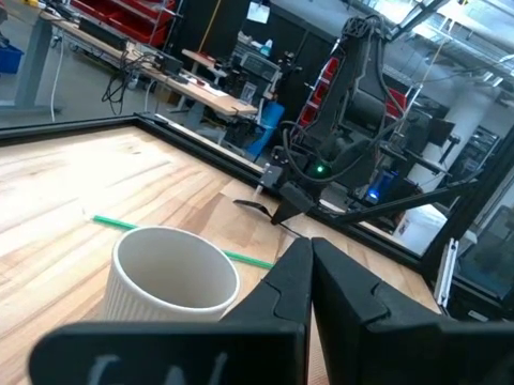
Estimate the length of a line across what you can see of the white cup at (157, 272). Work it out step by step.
Physical size ≈ 8.2 cm
Edges: (109, 272), (237, 274)
Size in pixels = √((237 - 109)² + (274 - 272)²) = 128 px
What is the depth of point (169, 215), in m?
0.495
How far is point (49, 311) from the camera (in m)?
0.276
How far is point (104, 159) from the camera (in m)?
0.553
